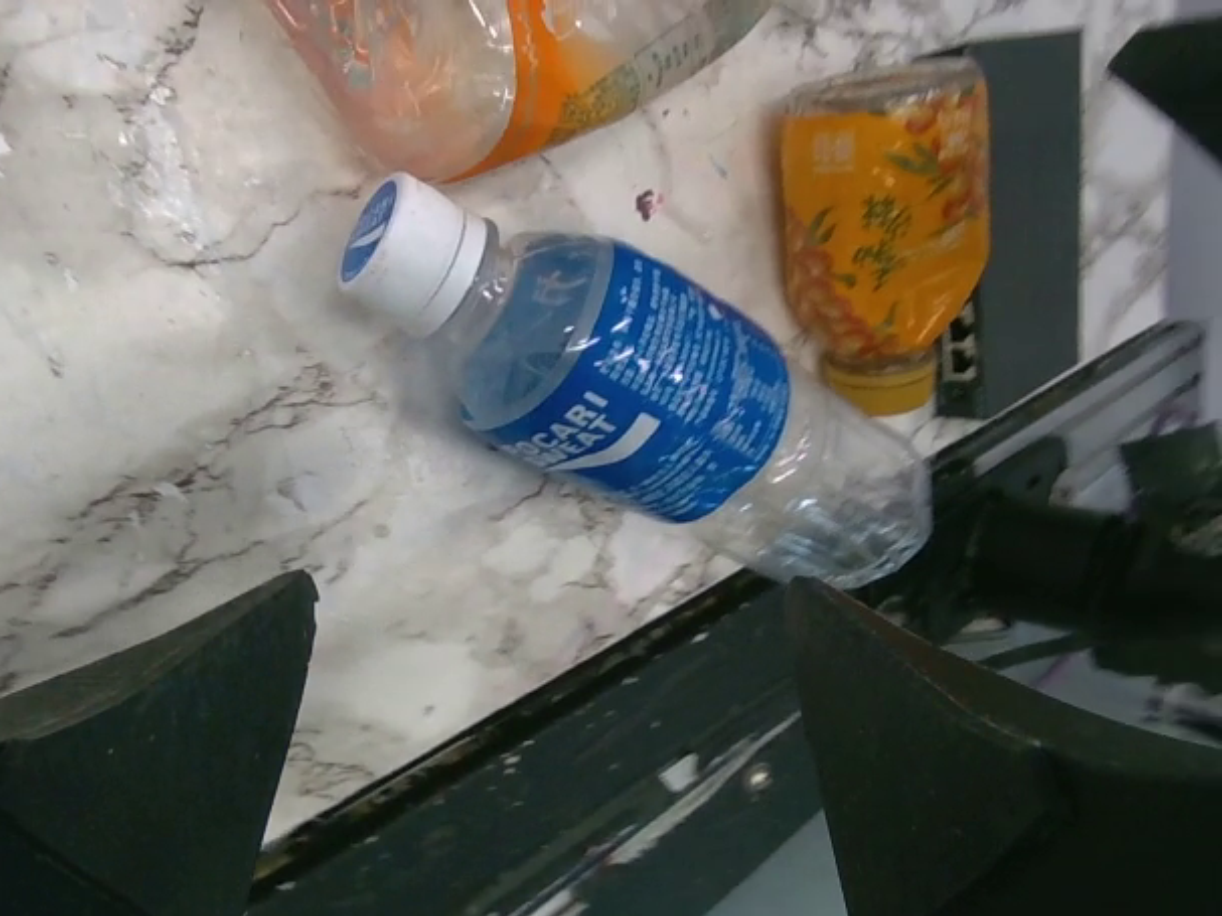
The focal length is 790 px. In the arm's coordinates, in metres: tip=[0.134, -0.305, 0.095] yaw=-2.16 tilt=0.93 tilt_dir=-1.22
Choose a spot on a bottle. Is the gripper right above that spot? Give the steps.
Bottle: pixel (592, 363)
Going straight down, the gripper lands at: (367, 522)
Error right in the picture ≈ 0.029 m
Error up in the picture ≈ 0.043 m
Picture right, in the arm's axes = (cos(yaw), sin(yaw)) = (cos(-2.16), sin(-2.16)) = (-0.556, -0.831)
Picture up, in the arm's axes = (-sin(yaw), cos(yaw)) = (0.831, -0.556)
Move = error right × picture right + error up × picture up = 0.029 × (-0.556, -0.831) + 0.043 × (0.831, -0.556) = (0.020, -0.048) m
Target = tip + move = (0.134, -0.305) + (0.020, -0.048) = (0.154, -0.353) m
Length of the move = √(0.020² + (-0.048)²) = 0.052 m
Lined up (within 0.02 m)? 0.052 ≥ 0.02, so no
